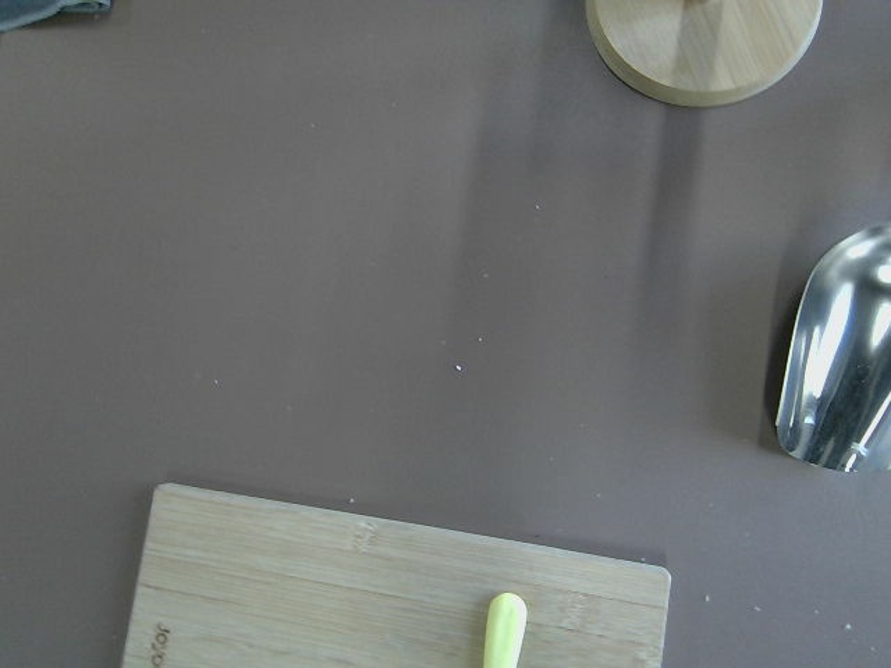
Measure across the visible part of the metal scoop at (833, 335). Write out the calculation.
True size: about 13.0 cm
Opposite edges: (833, 247), (833, 468)
Apparent size = 468 - 247 = 221 px
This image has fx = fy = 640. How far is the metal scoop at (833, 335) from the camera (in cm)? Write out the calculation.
Distance from the camera = focal length * true size / apparent size = 640 * 13.0 / 221 = 37.6 cm
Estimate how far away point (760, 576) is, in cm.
38.3
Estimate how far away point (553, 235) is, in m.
0.424
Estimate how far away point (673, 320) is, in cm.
40.8
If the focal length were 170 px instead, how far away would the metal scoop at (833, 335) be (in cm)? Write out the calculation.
Distance from the camera = focal length * true size / apparent size = 170 * 13.0 / 221 = 10.0 cm
